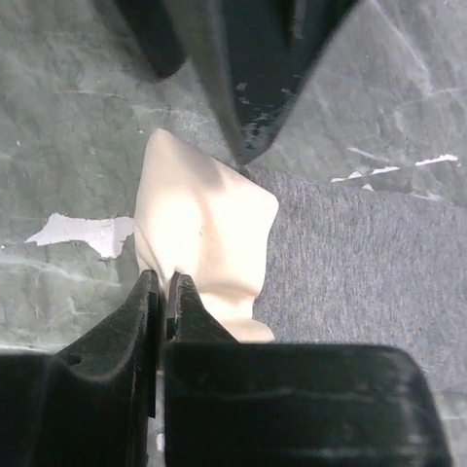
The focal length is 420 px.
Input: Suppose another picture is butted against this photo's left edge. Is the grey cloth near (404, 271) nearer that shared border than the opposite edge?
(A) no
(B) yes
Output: A
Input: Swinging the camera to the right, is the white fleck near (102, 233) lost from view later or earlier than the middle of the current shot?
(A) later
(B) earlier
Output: B
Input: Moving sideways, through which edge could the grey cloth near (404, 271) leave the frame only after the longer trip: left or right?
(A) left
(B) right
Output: A
